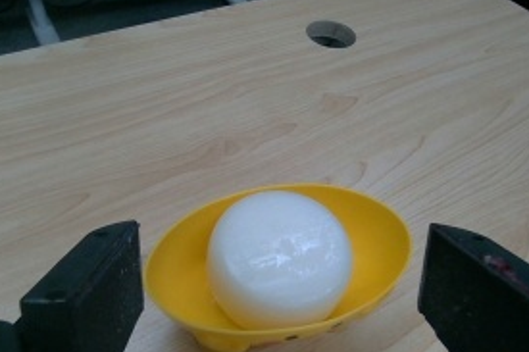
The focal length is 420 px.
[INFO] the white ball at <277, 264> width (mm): 62
